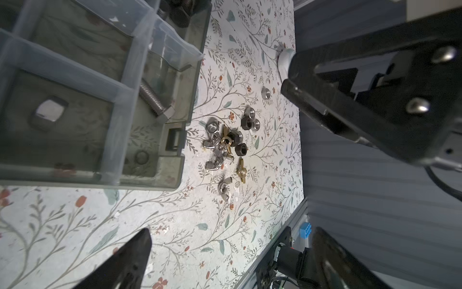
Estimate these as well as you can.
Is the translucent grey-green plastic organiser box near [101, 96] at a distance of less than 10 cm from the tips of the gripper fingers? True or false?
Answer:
false
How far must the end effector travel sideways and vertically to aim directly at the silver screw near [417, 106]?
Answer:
9.3 cm to the right, 6.7 cm up
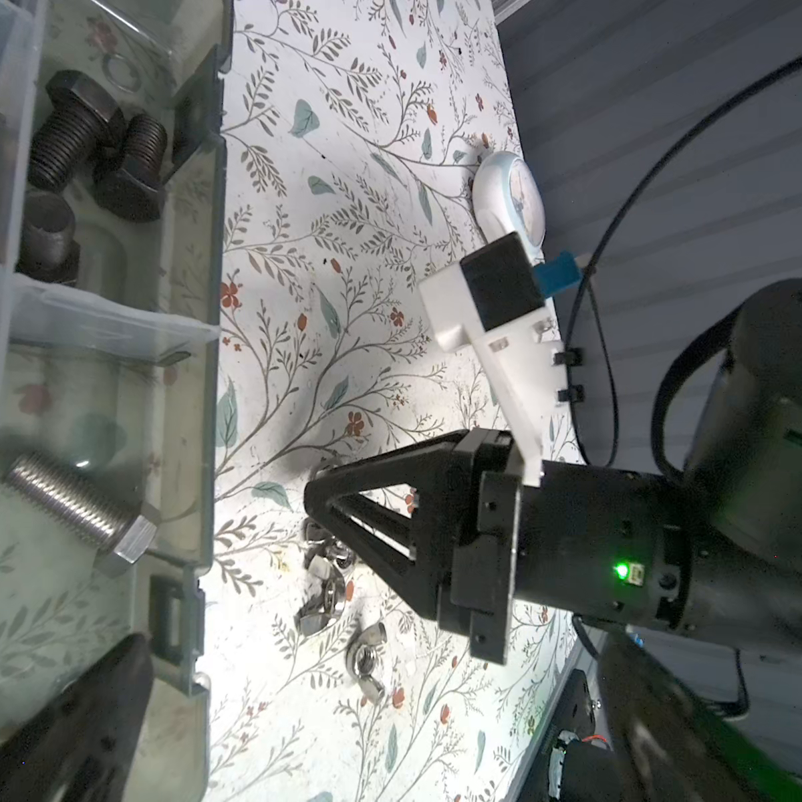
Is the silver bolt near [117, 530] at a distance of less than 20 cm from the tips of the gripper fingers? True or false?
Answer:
true
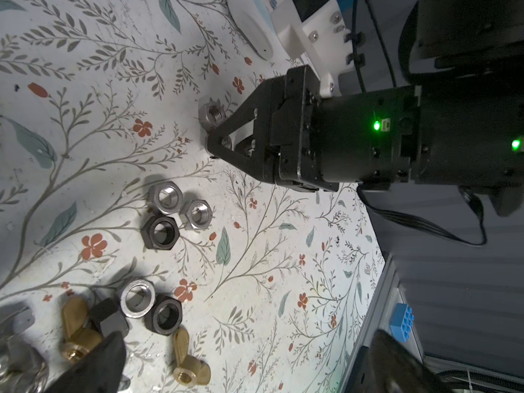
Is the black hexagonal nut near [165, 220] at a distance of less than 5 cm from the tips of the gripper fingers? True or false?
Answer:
false
